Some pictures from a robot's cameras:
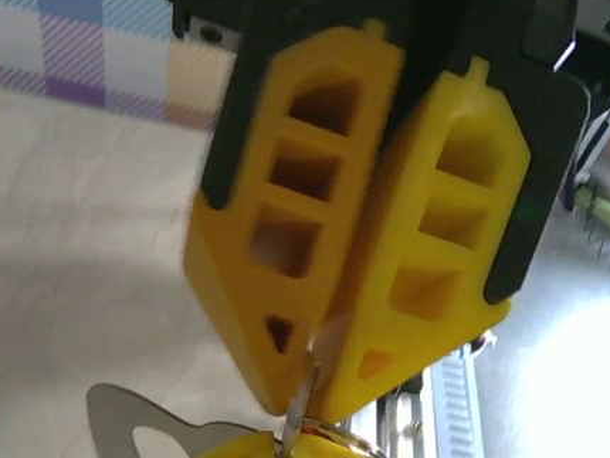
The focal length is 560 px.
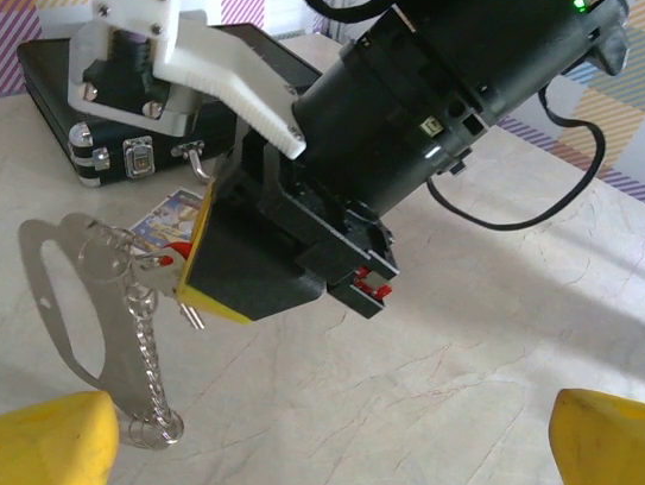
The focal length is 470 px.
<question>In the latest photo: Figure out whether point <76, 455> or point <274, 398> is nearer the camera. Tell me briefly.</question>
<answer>Point <76, 455> is the nearer one.</answer>
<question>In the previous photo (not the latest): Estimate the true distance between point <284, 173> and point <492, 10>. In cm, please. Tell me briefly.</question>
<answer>About 4.2 cm, straight-line.</answer>
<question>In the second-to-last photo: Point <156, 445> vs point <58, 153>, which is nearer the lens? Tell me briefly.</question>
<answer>Point <156, 445> is the nearer one.</answer>
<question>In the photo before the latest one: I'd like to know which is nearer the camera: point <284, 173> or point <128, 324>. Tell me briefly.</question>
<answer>Point <284, 173> sits closer.</answer>
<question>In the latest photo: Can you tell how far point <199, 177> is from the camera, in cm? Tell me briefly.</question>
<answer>The depth is 47.1 cm.</answer>
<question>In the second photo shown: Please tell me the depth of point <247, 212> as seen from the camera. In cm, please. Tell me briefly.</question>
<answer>About 17.9 cm.</answer>
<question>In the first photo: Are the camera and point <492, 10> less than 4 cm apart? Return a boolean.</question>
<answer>False</answer>
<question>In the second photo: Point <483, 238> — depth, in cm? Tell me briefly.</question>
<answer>Maybe 48.6 cm.</answer>
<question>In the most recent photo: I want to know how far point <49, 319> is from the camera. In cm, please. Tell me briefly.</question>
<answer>The camera is 33.8 cm from point <49, 319>.</answer>
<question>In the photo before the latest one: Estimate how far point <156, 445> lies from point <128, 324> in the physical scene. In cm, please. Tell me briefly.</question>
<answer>I get 11.8 cm.</answer>
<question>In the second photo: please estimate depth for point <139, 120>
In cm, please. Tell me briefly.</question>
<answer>14.9 cm from the camera.</answer>
